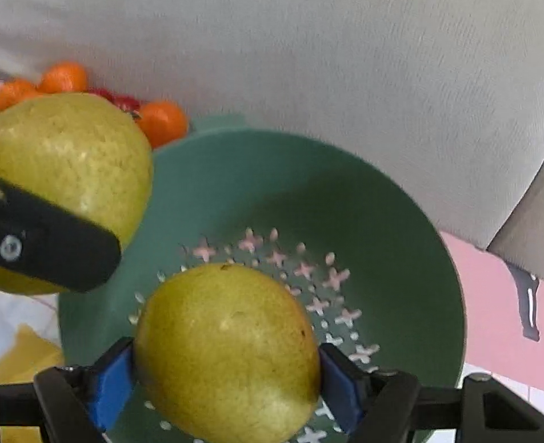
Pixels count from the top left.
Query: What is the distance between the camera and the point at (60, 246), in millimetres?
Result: 85 mm
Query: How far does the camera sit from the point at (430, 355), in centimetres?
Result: 20.4 cm
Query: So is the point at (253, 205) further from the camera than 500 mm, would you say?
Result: no
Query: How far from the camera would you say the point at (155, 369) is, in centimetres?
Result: 11.1 cm
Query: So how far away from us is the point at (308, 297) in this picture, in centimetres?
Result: 26.5 cm
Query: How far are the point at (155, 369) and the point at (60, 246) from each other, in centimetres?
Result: 4.7 cm
